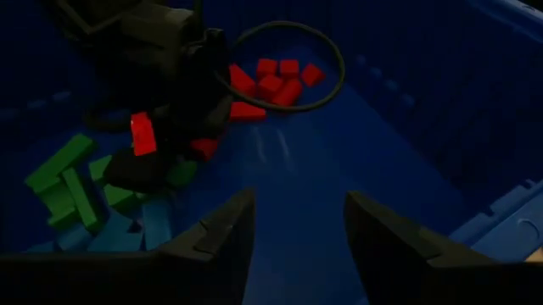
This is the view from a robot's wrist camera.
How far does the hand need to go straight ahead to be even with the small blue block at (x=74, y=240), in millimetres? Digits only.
157
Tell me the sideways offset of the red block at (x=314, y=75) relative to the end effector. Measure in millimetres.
right: 65
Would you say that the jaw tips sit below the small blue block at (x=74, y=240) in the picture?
no
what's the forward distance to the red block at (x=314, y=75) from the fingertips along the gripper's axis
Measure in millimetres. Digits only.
388
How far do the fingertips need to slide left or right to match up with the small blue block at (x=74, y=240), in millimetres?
left: 232
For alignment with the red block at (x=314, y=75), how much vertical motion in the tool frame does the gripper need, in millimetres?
up: 14
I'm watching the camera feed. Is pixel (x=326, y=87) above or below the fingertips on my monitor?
above
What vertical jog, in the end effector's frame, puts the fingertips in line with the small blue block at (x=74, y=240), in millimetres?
down: 146
